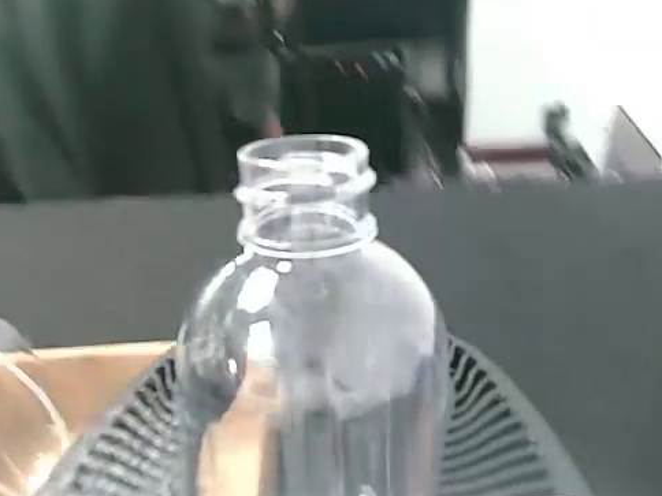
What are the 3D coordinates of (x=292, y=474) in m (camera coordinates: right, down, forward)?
(-0.006, 0.035, 0.097)

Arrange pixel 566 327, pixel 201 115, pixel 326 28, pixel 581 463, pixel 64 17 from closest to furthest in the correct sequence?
pixel 581 463 → pixel 566 327 → pixel 64 17 → pixel 201 115 → pixel 326 28

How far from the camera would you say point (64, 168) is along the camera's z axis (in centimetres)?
67.2

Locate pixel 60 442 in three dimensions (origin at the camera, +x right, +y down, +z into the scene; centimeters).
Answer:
(-13.5, 9.7, 31.8)

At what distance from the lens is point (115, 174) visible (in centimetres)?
71.9

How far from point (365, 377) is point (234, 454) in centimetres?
2.4

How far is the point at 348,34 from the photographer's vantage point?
142.6cm

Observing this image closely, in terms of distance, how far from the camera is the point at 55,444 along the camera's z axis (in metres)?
0.32

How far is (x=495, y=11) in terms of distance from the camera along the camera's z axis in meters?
1.64

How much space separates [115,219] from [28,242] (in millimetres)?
62

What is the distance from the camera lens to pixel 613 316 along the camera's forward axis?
34.5cm

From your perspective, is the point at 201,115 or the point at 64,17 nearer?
the point at 64,17

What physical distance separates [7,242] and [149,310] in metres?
0.14

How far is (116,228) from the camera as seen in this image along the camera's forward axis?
452mm

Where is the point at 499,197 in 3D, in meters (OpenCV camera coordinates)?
(0.118, -0.035, 0.432)

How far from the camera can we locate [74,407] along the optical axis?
318 mm

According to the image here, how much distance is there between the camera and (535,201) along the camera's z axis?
42.5 centimetres

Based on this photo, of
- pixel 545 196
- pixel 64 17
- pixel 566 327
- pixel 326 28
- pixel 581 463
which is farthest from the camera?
pixel 326 28

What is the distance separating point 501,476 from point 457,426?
11mm

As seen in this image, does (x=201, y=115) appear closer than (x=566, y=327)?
No

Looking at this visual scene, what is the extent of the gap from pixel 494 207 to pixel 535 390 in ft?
0.49

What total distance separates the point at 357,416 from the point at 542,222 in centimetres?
34.2

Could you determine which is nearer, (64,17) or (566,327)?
(566,327)
